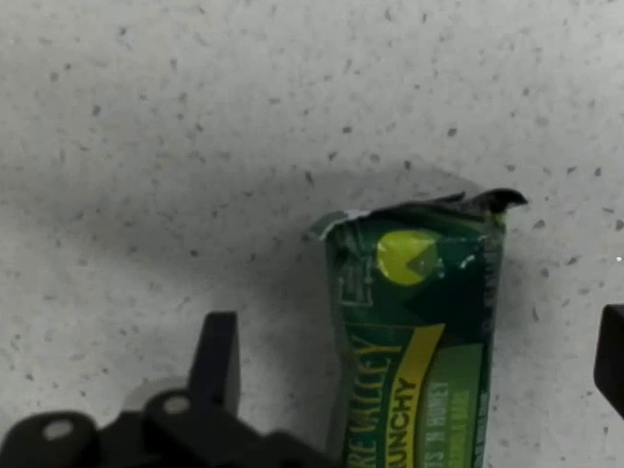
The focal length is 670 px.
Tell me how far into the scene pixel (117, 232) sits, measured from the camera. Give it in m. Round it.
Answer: 0.18
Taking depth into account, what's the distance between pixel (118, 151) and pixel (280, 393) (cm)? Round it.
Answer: 8
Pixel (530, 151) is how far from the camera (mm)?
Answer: 170
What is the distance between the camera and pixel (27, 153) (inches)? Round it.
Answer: 7
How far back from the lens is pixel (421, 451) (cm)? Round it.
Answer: 17
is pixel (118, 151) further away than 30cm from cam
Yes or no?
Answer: no
